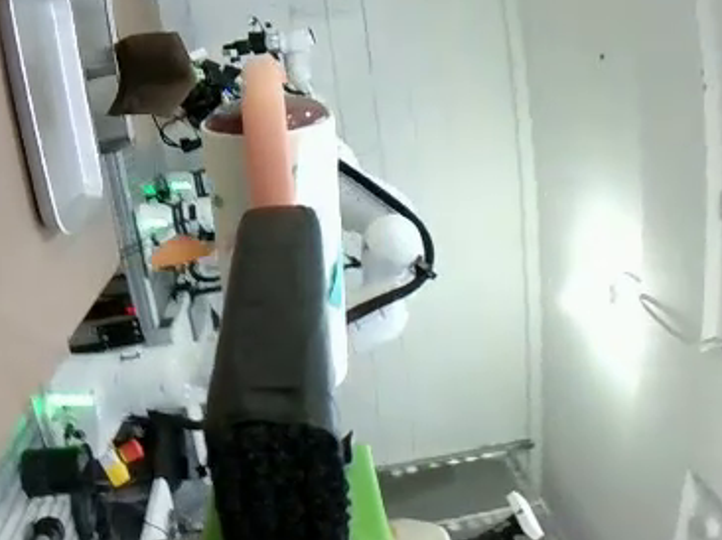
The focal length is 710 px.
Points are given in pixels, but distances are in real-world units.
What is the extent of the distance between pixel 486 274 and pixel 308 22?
5.832 feet

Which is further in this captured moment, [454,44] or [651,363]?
[454,44]

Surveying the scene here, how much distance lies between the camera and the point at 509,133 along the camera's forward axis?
13.124ft

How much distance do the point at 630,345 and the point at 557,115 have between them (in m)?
1.239

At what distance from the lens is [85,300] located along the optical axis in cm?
101.2

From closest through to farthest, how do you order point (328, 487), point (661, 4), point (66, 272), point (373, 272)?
point (328, 487)
point (66, 272)
point (373, 272)
point (661, 4)

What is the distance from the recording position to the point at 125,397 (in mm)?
1146

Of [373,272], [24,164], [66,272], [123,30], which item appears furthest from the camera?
[123,30]

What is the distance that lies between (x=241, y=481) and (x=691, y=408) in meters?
2.983

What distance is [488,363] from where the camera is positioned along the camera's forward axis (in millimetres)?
4374

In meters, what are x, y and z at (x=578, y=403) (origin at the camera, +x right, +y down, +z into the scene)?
(1.224, 0.722, 3.801)

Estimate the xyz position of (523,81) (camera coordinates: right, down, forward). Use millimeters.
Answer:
(940, -1071, 3915)

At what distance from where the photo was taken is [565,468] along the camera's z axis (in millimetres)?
4098

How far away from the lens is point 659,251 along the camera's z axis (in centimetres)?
281.0

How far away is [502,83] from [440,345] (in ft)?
5.237

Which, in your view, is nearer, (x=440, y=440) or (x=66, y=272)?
(x=66, y=272)

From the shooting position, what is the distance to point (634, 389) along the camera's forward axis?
3.173m

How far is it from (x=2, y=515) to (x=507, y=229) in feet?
11.802

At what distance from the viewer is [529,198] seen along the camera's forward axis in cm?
411.6

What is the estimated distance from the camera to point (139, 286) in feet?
7.315

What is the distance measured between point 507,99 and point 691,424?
209.7cm

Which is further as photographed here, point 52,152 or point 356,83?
point 356,83

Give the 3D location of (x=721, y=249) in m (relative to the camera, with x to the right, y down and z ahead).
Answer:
(1.318, -0.088, 2.386)
